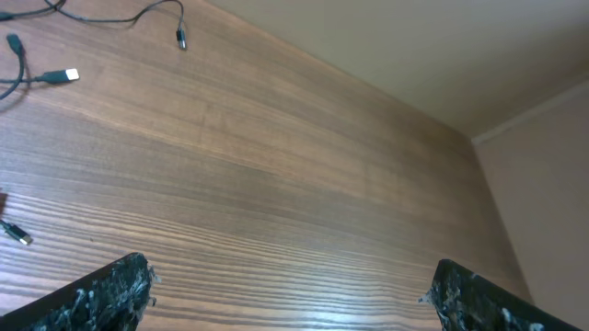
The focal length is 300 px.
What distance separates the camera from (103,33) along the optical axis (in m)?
0.480

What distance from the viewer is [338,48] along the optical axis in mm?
759

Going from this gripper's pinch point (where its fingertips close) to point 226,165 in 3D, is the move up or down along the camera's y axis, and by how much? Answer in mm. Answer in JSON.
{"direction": "up", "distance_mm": 34}

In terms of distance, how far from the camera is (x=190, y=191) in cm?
43.8

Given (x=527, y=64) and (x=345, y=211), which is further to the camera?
(x=527, y=64)

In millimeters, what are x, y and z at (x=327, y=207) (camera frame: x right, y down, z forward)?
(61, 78, 568)

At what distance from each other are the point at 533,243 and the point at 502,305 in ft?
3.358

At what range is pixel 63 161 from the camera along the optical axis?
0.368 m

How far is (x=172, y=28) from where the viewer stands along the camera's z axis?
1.849 ft

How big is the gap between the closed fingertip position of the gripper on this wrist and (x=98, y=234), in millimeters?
352

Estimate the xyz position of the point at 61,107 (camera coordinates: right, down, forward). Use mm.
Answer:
(-313, -79, 395)

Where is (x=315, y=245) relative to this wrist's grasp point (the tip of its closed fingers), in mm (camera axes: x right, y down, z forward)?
(35, 103, 418)

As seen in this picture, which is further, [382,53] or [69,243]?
[382,53]

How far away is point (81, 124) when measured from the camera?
15.71 inches

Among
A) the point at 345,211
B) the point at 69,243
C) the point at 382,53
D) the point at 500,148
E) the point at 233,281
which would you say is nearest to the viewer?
the point at 69,243

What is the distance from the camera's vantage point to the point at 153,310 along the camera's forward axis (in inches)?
13.76

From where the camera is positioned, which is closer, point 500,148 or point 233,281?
point 233,281

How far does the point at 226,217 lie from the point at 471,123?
934mm

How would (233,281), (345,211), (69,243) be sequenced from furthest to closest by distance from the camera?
(345,211) → (233,281) → (69,243)

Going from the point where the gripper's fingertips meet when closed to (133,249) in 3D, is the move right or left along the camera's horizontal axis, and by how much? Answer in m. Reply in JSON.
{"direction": "left", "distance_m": 0.199}

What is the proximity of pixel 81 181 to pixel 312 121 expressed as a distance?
0.435m

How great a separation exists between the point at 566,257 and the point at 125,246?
1.022 m

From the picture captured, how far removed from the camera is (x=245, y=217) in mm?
467

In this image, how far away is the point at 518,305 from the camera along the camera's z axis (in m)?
0.065

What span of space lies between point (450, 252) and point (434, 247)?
0.059m

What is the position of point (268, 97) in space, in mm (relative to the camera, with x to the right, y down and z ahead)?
(-55, -143, 616)

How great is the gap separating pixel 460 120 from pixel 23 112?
3.635ft
